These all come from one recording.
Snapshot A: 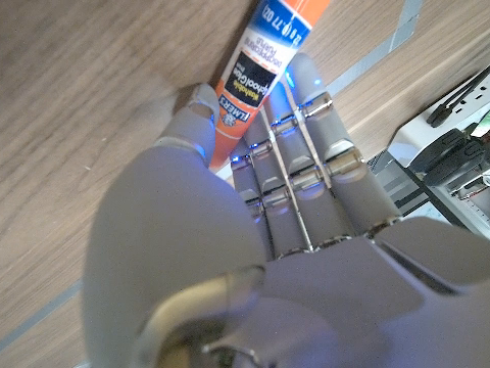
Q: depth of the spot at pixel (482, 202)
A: ~1666 mm
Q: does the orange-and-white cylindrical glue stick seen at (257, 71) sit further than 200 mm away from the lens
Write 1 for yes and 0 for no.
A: 0
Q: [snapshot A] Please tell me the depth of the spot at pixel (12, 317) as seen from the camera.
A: ~205 mm
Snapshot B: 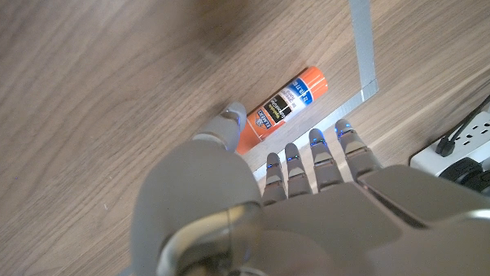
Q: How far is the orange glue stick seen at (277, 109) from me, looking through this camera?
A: ~172 mm
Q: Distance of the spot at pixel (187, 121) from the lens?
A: ~179 mm
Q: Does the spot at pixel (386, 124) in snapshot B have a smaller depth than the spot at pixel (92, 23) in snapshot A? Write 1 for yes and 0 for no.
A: 0
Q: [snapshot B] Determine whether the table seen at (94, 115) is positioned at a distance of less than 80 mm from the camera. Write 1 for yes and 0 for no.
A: 0
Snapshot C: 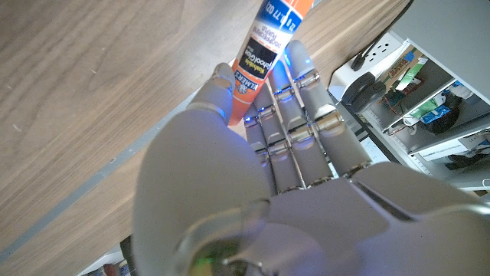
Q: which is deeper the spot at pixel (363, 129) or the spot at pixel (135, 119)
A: the spot at pixel (363, 129)
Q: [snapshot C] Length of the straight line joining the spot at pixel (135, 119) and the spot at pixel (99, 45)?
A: ~87 mm
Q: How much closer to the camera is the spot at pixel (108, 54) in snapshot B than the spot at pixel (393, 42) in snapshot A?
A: 63 mm
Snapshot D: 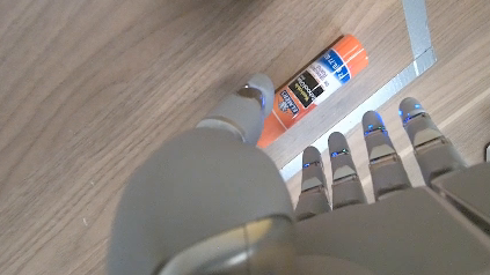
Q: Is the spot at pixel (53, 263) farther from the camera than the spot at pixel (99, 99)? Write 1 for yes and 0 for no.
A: 1
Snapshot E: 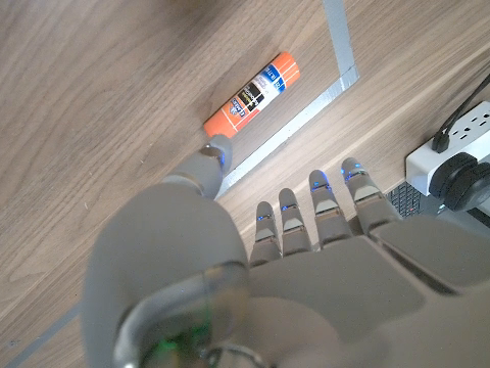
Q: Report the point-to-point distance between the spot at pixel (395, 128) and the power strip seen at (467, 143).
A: ~115 mm
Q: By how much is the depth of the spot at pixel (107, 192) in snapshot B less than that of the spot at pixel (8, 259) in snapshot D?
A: 49 mm
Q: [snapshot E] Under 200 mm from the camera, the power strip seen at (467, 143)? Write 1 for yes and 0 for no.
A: 0
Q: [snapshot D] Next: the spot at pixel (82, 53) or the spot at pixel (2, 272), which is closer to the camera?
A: the spot at pixel (82, 53)
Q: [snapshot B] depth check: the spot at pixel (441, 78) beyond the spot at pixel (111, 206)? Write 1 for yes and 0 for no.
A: 1
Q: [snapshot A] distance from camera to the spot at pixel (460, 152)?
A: ~341 mm
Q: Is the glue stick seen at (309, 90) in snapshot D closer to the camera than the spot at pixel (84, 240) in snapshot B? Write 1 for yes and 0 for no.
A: 1
